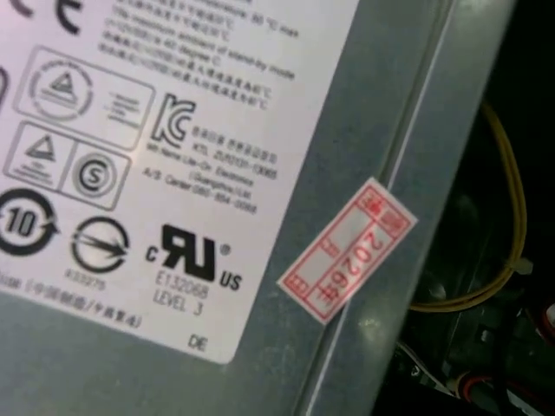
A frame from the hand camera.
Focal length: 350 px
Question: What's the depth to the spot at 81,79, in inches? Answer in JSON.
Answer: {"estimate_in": 1.4}

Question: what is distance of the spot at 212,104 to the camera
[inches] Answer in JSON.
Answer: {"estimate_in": 1.4}

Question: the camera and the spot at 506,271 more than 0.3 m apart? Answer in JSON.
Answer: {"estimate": false}

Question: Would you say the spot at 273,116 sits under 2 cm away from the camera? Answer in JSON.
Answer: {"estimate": false}

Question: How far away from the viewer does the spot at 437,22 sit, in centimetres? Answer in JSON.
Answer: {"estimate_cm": 3.7}

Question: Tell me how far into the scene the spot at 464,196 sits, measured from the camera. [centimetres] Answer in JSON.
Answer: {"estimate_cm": 19.6}

